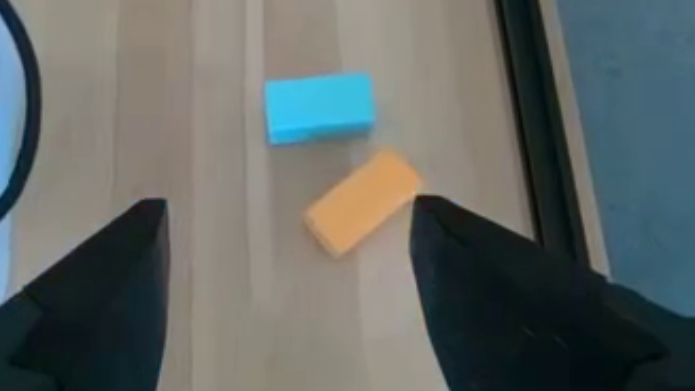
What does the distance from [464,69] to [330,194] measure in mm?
126

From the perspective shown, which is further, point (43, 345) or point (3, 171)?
point (3, 171)

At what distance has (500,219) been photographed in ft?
1.370

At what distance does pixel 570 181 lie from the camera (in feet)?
1.340

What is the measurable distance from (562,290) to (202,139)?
357mm

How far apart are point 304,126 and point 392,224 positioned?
76 mm

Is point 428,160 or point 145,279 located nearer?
point 145,279

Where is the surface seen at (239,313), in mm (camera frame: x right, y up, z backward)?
(-62, -66, -394)

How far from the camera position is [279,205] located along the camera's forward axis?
410 millimetres

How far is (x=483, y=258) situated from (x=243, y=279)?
0.322m

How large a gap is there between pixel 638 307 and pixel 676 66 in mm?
1423

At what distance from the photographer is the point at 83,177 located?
40.4 cm

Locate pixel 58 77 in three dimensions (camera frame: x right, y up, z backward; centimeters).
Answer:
(-18.6, 7.5, -41.7)

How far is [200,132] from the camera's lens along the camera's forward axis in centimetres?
41.7

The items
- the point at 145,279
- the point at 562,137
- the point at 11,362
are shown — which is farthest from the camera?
the point at 562,137

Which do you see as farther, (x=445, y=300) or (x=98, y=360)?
(x=445, y=300)

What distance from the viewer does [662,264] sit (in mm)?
1268

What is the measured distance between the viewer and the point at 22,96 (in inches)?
15.96

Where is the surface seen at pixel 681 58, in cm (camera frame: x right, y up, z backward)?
(60.4, 25.7, -136.5)

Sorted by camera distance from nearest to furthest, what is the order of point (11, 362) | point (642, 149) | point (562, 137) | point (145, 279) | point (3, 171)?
point (11, 362), point (145, 279), point (3, 171), point (562, 137), point (642, 149)

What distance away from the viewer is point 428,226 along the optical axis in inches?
4.07

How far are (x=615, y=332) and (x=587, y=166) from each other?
0.360 meters

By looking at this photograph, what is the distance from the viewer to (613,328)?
0.237 ft
